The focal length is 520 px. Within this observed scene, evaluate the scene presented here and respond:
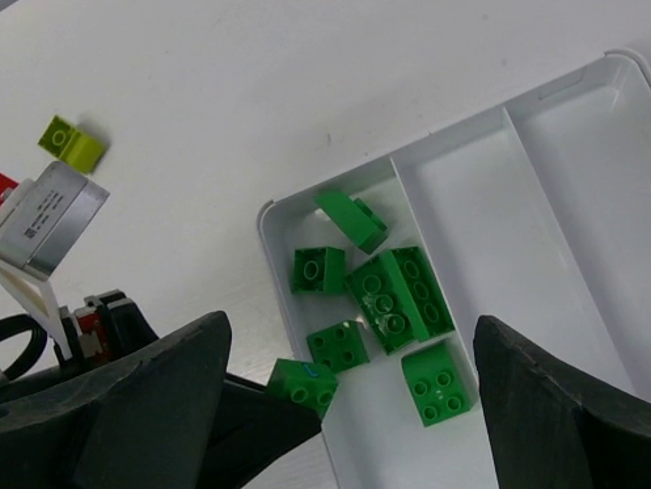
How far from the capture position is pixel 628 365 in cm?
30.1

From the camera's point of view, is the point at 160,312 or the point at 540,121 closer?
the point at 540,121

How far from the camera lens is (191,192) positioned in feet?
1.43

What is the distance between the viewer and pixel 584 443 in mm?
69

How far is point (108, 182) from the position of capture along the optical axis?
0.47m

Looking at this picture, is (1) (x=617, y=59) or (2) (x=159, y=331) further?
(2) (x=159, y=331)

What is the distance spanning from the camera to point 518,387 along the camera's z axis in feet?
0.34

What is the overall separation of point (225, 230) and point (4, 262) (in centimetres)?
23.2

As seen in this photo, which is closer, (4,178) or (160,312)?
(4,178)

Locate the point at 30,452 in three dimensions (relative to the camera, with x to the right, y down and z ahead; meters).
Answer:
(-0.038, 0.027, 0.068)

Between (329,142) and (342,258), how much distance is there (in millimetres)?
100

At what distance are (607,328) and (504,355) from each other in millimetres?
239

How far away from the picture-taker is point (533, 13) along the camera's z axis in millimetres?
368

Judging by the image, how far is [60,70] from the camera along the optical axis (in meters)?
0.51

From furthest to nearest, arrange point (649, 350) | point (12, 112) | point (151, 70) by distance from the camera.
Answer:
point (12, 112) → point (151, 70) → point (649, 350)

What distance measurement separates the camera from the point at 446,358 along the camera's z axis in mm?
321

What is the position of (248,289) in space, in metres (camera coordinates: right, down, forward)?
(-0.059, 0.035, 0.402)

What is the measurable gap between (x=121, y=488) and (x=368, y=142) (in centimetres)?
33.2

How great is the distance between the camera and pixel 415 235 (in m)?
0.36

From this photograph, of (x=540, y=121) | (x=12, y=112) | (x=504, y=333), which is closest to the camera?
(x=504, y=333)

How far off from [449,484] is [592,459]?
291mm

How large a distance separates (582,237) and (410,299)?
120mm

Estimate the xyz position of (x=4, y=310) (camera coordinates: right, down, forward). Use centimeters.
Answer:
(-28.7, 5.9, 48.0)
